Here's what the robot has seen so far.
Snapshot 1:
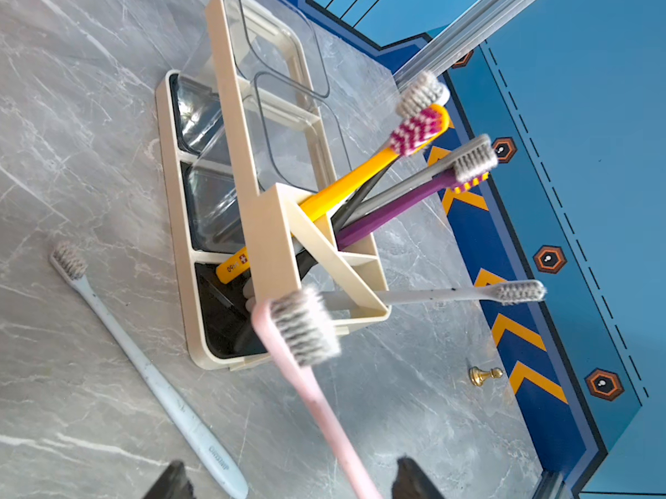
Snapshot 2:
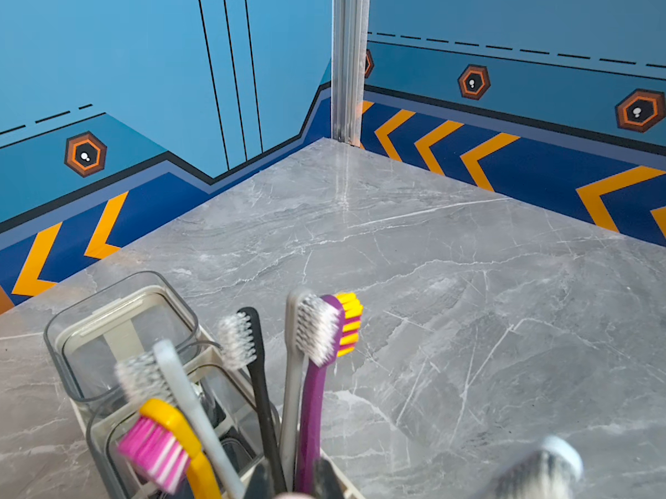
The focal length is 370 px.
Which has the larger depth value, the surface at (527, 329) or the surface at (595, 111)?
surface at (595, 111)
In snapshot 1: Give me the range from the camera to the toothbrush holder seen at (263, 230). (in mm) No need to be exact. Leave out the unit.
199
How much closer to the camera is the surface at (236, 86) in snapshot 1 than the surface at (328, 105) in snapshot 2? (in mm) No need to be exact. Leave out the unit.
481
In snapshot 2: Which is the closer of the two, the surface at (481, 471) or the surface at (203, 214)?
surface at (481, 471)
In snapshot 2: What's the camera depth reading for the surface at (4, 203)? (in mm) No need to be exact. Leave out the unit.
349
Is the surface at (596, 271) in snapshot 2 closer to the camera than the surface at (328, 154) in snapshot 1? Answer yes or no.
No.
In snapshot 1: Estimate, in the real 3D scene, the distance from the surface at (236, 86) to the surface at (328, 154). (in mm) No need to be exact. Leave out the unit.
82
